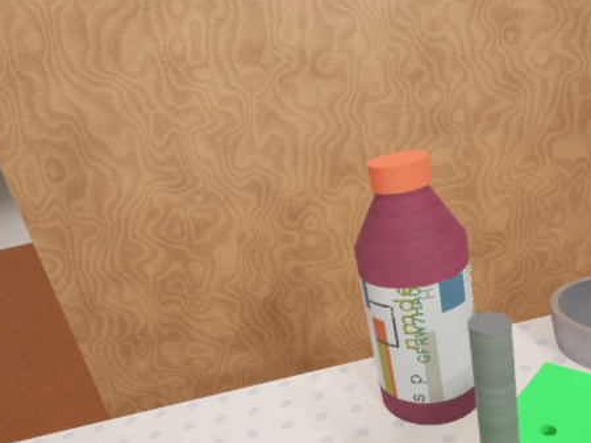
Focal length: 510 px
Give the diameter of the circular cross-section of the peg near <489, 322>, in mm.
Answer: 12
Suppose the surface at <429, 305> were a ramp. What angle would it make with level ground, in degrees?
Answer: 90
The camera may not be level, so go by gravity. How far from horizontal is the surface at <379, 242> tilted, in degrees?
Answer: 60
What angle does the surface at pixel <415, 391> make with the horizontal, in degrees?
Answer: 90
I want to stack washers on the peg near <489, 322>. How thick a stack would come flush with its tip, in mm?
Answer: 57
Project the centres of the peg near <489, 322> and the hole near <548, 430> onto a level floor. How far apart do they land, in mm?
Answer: 26
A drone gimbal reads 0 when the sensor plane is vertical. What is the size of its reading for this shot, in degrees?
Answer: 17
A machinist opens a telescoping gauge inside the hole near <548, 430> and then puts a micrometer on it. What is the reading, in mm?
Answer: 6
